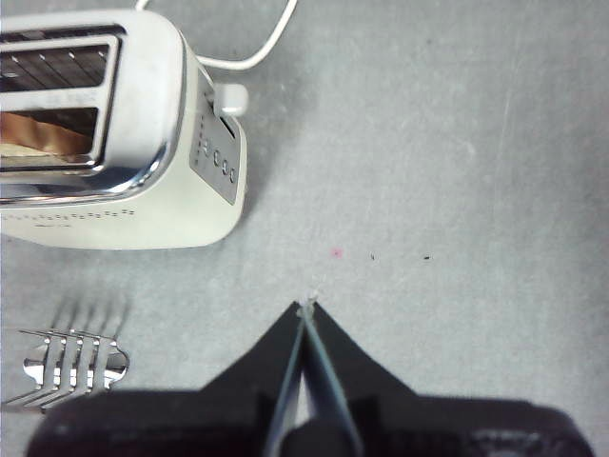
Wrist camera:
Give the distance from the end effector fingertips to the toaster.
About 21.8 centimeters
